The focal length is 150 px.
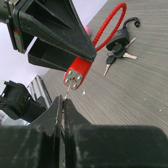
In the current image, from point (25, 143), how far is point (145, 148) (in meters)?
0.025

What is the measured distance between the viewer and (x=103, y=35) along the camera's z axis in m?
0.513

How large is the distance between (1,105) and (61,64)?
275 mm

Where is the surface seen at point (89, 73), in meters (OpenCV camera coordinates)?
(0.013, -0.031, 0.443)

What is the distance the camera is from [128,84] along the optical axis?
32.3 cm

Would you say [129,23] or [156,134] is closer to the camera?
[156,134]

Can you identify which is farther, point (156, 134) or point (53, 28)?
point (53, 28)

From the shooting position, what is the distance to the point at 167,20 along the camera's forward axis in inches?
13.95

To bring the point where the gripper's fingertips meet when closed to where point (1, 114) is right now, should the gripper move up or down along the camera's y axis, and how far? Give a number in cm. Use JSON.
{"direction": "down", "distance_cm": 14.1}

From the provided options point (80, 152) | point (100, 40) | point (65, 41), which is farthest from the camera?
point (100, 40)

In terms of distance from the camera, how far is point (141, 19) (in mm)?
421

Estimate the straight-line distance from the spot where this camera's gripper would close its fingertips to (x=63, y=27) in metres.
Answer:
0.076

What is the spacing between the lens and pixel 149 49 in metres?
0.340

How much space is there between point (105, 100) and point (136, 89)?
0.230ft

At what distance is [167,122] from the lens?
0.234m

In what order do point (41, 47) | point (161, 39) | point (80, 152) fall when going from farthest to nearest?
point (161, 39), point (41, 47), point (80, 152)

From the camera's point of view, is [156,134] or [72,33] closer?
[156,134]

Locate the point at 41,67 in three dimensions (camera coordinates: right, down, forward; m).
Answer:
(-0.211, -0.083, 0.734)

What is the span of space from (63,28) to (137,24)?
12.21 inches

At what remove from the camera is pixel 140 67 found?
32.8 cm

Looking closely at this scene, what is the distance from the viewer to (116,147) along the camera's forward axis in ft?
0.107

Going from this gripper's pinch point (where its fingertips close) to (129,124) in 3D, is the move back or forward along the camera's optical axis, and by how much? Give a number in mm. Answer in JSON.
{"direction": "forward", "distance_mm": 124}

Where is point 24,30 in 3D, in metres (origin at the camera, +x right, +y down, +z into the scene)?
(-0.060, -0.054, 0.147)

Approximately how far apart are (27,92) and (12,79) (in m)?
0.337

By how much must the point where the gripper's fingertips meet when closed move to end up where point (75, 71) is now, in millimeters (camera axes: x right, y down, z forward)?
(12, -29, 1)

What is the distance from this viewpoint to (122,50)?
0.382 m

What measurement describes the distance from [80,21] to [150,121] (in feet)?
0.617
